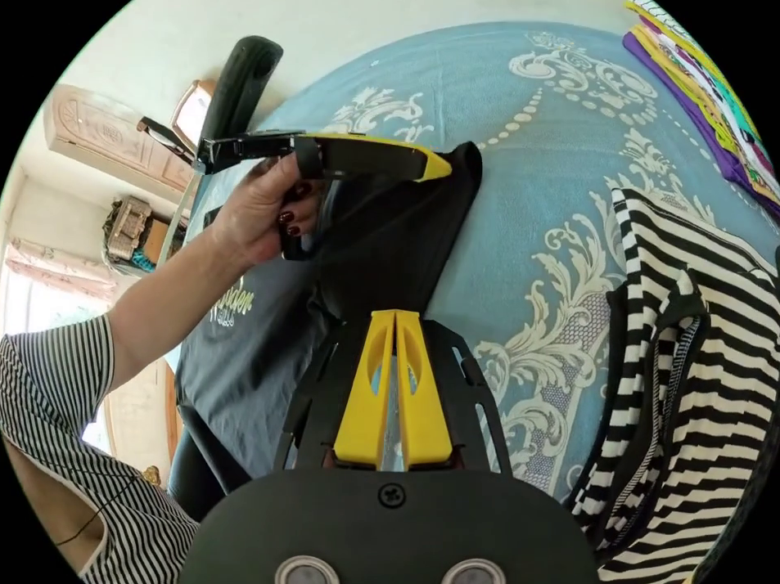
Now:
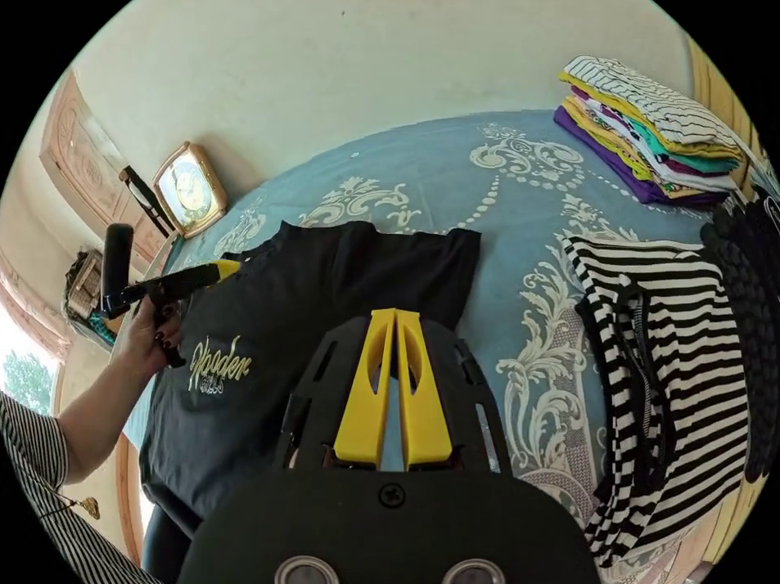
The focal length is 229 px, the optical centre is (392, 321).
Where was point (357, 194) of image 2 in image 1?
[368, 108]
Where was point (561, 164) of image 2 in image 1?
[628, 92]
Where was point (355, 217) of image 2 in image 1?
[360, 135]
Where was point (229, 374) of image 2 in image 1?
[238, 308]
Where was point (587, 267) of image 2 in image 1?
[638, 241]
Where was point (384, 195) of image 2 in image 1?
[396, 107]
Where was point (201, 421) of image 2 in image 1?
[217, 351]
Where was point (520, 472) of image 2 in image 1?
hidden
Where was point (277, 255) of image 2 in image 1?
hidden
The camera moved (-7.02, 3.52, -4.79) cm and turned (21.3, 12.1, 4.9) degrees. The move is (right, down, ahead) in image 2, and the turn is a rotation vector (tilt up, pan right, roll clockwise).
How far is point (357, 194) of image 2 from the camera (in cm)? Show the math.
In image 1: (368, 108)
Lens distortion: too large to triangulate
Depth ≈ 45.0 cm
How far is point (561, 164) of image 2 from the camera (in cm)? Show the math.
In image 1: (628, 92)
Lens distortion: too large to triangulate
Depth ≈ 32.0 cm
